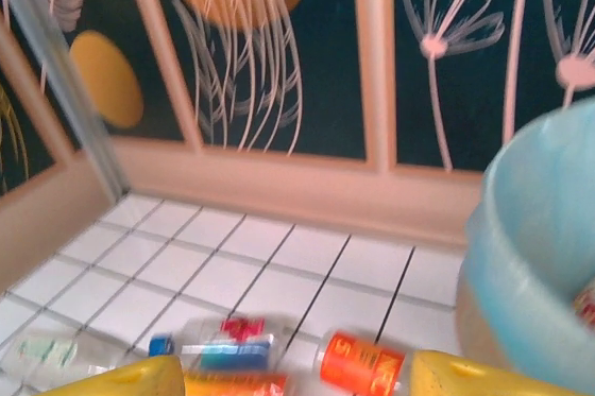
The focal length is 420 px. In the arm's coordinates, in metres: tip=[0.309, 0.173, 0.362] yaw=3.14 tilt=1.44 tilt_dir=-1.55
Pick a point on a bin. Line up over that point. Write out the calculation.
Bin: at (551, 238)
Where the gripper would land: below the image
Error right in the image ≈ 0.166 m
Error up in the image ≈ 0.176 m
Image right, in the arm's axes = (cos(yaw), sin(yaw)) = (cos(3.14), sin(3.14)) = (-1.000, 0.002)
Image up, in the arm's axes = (-sin(yaw), cos(yaw)) = (-0.002, -1.000)
Move = error right × image right + error up × image up = 0.166 × (-1.000, 0.002) + 0.176 × (-0.002, -1.000) = (-0.166, -0.176) m
New position = tip + move = (0.309, 0.173) + (-0.166, -0.176) = (0.143, -0.003) m
Distance to move = √((-0.166)² + (-0.176)²) = 0.242 m
Lined up before moving (within 0.02 m)? 0.242 ≥ 0.02, so no
